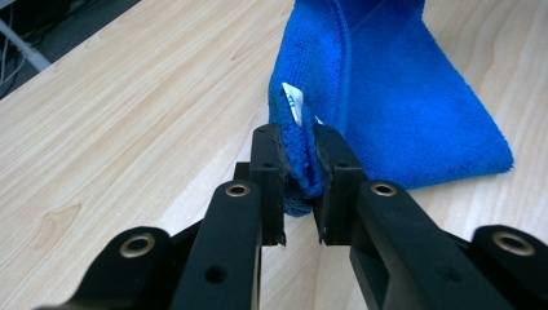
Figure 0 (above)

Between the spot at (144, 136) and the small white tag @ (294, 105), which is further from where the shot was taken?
The spot at (144, 136).
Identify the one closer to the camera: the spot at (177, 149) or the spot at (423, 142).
The spot at (423, 142).
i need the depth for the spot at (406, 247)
56mm.
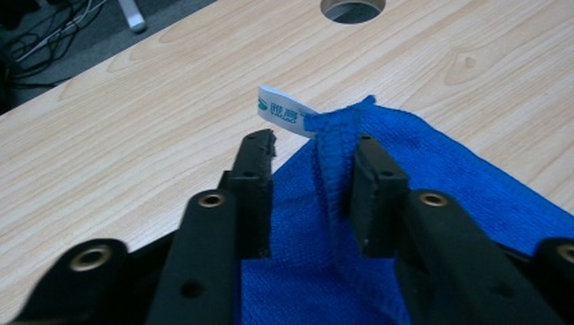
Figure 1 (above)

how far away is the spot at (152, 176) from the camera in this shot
181mm.
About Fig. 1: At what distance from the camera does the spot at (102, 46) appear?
1324mm.
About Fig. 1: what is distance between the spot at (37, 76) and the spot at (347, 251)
1676mm.
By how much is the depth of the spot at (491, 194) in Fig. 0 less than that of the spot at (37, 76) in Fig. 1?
1119mm.
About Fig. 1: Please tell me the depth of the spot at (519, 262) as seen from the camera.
66mm.
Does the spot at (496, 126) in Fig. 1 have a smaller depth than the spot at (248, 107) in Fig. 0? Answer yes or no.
Yes.
